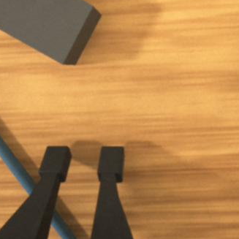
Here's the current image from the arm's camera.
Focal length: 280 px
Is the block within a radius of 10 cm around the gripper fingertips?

yes

